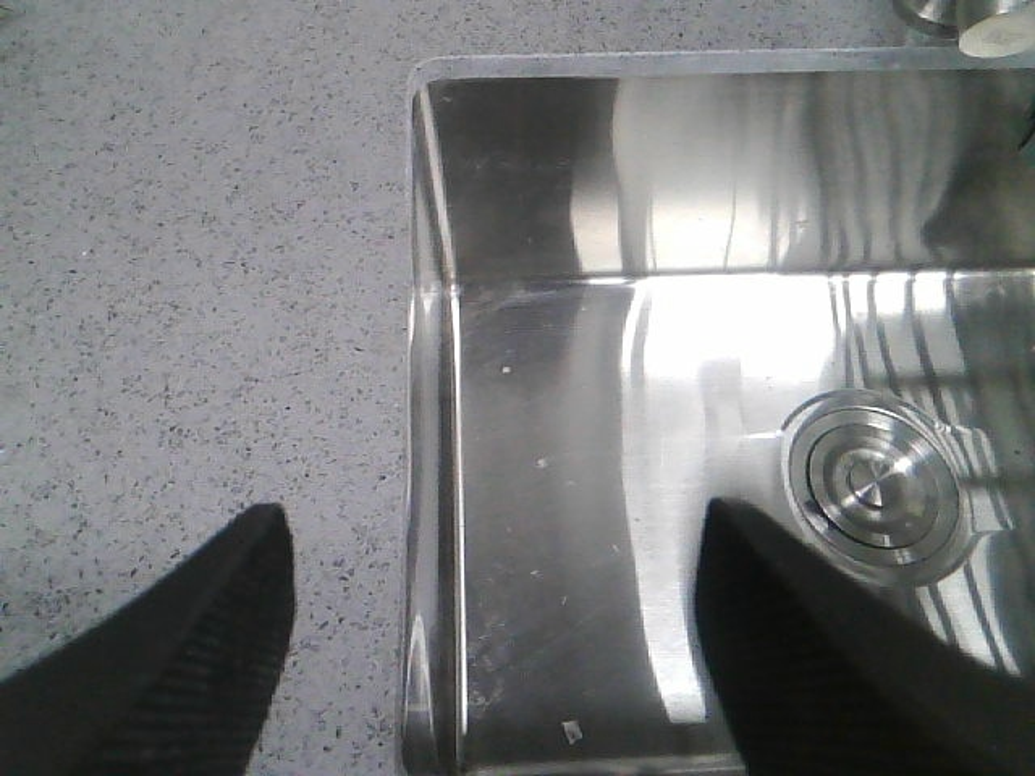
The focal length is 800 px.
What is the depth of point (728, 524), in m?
0.108
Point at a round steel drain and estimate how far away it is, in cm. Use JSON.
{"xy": [867, 472], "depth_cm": 53.9}
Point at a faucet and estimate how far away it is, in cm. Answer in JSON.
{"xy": [993, 28], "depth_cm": 37.7}
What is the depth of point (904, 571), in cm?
50.9
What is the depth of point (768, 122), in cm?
45.1
